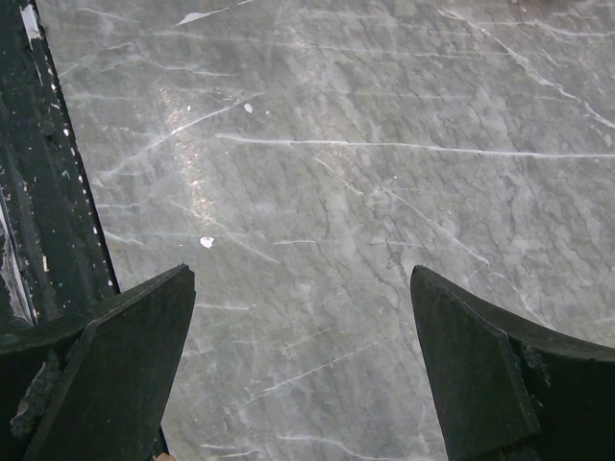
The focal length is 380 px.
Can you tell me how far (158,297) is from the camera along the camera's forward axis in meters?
0.115

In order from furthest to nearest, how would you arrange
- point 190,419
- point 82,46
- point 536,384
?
point 82,46, point 190,419, point 536,384

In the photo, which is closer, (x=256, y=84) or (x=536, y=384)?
(x=536, y=384)

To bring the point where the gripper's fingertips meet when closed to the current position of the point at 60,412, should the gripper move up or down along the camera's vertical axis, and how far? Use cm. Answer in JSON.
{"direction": "down", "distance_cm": 1.7}

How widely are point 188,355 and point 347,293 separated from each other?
0.124m

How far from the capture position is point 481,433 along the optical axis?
0.086 metres

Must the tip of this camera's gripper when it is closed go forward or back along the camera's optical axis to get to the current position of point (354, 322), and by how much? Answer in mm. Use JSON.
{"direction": "forward", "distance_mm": 126}

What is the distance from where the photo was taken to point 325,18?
0.971 feet

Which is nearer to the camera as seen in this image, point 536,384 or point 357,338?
point 536,384

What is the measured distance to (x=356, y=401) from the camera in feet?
0.888

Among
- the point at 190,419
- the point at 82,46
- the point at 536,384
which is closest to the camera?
the point at 536,384

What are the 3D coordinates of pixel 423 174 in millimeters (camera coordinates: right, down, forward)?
(82, -41, 285)

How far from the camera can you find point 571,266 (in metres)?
0.279

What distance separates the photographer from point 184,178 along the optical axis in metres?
0.285

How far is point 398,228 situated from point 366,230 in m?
0.024

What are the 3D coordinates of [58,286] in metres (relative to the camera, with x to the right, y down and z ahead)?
(-0.190, 0.043, 0.277)

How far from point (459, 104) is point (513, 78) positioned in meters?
0.048

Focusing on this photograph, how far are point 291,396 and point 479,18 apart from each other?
1.061 feet

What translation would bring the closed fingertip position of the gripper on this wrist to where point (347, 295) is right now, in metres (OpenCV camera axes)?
(0.029, 0.030, 0.128)

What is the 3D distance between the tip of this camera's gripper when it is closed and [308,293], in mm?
131

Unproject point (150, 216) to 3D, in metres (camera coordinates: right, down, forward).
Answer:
(-0.123, -0.009, 0.283)

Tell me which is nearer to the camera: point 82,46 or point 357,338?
point 357,338

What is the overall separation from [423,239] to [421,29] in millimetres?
166

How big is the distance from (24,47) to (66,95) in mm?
52

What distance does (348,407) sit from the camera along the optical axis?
0.886 feet

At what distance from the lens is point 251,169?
286mm

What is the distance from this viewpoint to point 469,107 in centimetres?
28.9
